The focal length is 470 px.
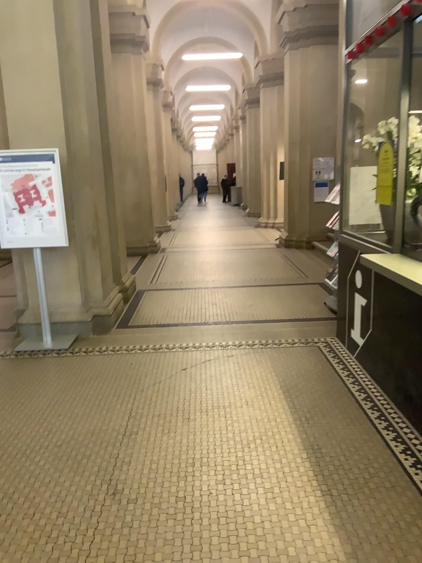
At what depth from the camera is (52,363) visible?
4.05m

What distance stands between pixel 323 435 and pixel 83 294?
119 inches

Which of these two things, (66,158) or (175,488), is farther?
(66,158)

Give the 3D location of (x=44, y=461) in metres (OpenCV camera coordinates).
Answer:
(-0.92, 1.04, 2.60)

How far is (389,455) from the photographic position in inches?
101

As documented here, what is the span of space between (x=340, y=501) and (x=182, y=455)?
0.88m

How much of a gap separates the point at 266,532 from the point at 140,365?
2.10 metres

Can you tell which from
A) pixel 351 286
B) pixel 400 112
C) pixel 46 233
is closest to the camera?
pixel 400 112

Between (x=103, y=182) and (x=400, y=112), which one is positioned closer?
(x=400, y=112)

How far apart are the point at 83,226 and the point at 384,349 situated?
308 centimetres

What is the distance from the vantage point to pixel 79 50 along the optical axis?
4.44 meters

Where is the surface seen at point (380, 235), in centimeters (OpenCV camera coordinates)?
(135, -32, 371)

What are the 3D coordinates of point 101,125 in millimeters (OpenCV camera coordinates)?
(-1089, -1498, 4684)

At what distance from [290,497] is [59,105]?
3.84m

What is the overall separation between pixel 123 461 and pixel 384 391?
1.80 meters

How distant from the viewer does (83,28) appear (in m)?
4.45

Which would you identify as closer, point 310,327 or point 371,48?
point 371,48

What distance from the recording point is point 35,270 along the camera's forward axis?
4375mm

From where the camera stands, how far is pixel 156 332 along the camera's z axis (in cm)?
467

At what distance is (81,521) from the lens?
7.02ft

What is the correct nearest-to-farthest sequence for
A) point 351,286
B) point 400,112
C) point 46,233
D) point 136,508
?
1. point 136,508
2. point 400,112
3. point 351,286
4. point 46,233

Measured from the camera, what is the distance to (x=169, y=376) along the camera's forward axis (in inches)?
146

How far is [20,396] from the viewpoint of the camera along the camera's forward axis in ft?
11.3
